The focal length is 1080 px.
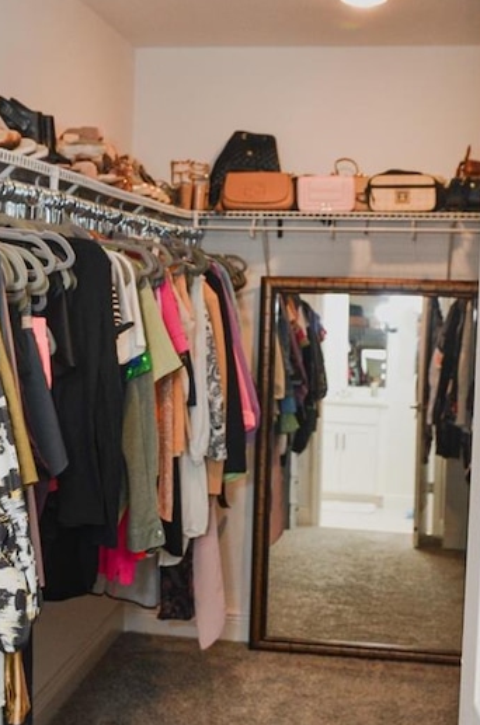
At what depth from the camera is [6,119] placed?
2798 mm

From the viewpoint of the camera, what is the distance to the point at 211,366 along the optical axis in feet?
10.9

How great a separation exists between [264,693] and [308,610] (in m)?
0.58

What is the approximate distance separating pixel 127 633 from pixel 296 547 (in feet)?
2.75

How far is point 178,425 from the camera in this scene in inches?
117

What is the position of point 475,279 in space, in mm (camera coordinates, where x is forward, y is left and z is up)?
(4488, -957, 340)

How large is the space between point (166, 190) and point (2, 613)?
2679 mm

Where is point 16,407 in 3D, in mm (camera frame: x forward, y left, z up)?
(1867, 391, -78)

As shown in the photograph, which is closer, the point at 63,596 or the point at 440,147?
the point at 63,596

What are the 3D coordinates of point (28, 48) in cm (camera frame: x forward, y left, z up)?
(335, 67, 99)

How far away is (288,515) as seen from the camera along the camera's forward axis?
14.9 ft

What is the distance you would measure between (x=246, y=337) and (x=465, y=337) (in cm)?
91

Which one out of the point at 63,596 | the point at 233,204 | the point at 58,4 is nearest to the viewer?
the point at 63,596

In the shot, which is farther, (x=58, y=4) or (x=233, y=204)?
(x=233, y=204)

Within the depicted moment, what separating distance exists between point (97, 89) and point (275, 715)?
7.87 feet

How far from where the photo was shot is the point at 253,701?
12.9 feet

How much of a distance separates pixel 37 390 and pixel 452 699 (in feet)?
8.66

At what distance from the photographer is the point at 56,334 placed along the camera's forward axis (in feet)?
7.17

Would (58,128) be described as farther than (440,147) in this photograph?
No

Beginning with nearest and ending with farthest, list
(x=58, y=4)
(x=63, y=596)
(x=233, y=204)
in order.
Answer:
(x=63, y=596)
(x=58, y=4)
(x=233, y=204)

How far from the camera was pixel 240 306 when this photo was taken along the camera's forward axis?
4.61 m

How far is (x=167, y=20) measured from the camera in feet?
13.6

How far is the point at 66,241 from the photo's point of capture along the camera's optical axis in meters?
2.29
